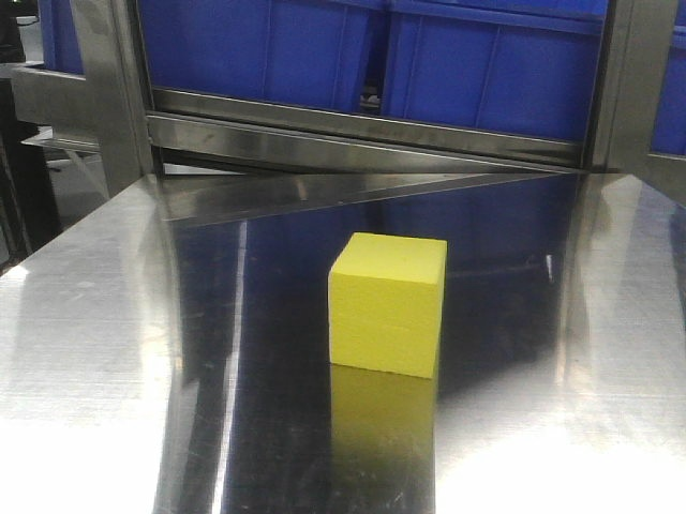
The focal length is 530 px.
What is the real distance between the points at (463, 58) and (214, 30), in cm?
34.1
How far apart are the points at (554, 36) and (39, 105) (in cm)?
69.3
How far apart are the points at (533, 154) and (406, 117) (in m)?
0.18
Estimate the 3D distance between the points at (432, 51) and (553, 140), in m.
0.21
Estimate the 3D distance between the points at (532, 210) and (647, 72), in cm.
22.9
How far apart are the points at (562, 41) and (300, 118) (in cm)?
35.5
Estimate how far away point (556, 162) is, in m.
0.72
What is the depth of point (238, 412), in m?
0.28
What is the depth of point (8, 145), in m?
1.55
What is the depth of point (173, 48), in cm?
73.6
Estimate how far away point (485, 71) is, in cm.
70.6
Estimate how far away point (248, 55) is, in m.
0.74
